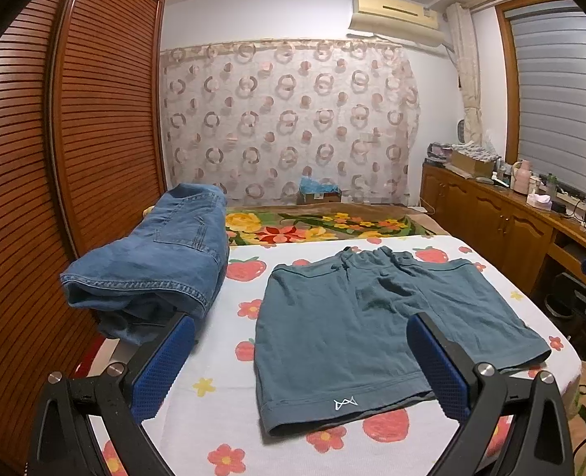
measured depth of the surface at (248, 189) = 217.1 cm
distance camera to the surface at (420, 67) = 174.3 cm
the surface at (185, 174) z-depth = 209.4 cm
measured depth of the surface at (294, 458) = 15.6 cm
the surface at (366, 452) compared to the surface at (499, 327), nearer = the surface at (366, 452)
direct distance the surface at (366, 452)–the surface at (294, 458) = 6.3 cm
